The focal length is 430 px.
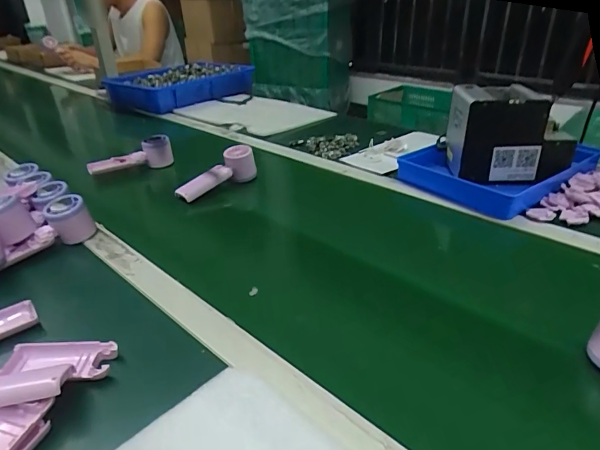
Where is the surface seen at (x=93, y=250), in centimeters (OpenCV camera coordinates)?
(-30.1, 3.7, 62.1)

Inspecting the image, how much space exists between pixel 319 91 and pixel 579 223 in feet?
7.881

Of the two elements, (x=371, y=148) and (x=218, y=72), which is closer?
(x=371, y=148)

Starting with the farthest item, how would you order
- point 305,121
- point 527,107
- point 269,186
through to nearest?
point 305,121 > point 269,186 > point 527,107

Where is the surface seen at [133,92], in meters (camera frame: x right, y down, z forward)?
(-0.548, -0.436, 1.405)

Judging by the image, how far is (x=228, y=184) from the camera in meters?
0.812

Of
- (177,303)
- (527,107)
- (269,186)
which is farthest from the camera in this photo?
(269,186)

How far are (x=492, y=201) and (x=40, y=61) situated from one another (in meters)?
2.601

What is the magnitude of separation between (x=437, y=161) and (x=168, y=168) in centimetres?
56.4

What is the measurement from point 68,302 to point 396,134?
0.747 meters

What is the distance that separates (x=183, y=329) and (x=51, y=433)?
0.479ft

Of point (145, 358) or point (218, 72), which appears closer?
point (145, 358)

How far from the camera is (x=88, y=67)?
2043mm

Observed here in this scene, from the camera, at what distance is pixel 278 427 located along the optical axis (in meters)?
0.347

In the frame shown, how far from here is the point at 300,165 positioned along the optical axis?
852mm

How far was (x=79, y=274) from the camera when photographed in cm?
56.7

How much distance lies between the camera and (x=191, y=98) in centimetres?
143.8

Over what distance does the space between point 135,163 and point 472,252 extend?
700 mm

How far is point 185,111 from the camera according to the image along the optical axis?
127.5 centimetres

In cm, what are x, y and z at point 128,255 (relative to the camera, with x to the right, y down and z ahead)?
(-24.4, 4.3, 60.8)

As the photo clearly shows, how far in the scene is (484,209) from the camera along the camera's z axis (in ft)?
2.196

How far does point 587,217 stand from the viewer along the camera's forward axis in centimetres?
63.2

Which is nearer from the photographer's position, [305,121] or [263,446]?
[263,446]
